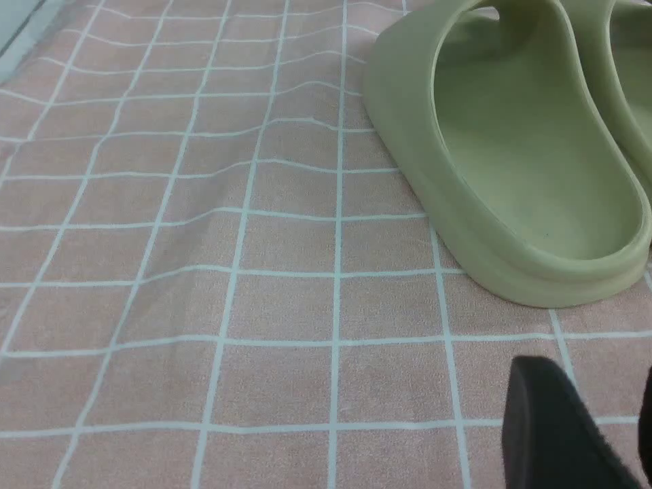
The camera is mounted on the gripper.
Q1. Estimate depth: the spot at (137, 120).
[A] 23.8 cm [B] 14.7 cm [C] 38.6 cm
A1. [C] 38.6 cm

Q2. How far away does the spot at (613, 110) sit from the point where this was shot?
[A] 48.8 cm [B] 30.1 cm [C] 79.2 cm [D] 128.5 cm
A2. [B] 30.1 cm

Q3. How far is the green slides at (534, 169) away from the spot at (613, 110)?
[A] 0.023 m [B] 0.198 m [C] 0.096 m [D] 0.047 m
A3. [D] 0.047 m

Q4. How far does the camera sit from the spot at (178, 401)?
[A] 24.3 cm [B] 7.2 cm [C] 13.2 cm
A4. [A] 24.3 cm

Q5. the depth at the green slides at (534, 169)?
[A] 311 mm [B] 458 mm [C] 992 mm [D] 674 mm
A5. [A] 311 mm

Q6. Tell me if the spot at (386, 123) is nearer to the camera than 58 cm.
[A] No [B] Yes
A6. [B] Yes

